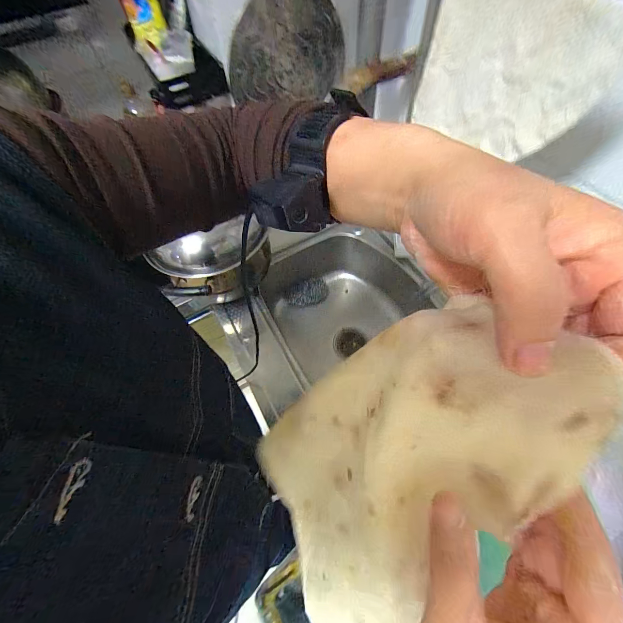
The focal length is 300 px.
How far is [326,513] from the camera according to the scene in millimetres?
216

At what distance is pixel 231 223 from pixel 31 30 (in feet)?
2.630

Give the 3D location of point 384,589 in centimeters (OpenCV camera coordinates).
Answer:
(4.0, 15.2, 16.4)

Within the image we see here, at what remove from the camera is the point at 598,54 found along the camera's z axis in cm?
27.9

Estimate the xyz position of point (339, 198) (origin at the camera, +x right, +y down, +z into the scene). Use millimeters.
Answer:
(19, -78, 207)

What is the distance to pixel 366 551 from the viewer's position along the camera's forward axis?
175 millimetres

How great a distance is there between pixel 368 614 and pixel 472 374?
0.158m

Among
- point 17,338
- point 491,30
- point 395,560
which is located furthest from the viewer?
point 491,30

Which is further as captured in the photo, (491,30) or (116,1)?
(116,1)

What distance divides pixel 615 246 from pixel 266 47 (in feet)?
2.415

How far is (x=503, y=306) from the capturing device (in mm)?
101

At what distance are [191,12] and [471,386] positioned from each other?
967 mm

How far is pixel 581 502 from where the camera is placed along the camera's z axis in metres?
0.128

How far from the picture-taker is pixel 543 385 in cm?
10.6

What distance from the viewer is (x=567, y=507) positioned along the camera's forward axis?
132mm

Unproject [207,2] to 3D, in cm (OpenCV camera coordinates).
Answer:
(-21.2, -63.0, 61.3)

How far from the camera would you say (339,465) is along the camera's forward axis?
198 millimetres

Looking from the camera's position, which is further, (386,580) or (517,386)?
(386,580)

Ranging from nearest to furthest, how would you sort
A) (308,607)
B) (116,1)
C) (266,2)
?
(308,607)
(266,2)
(116,1)

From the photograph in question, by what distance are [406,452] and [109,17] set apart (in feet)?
3.573

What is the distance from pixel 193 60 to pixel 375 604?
0.890 meters

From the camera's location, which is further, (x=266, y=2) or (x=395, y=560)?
(x=266, y=2)

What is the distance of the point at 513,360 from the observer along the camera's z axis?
107mm
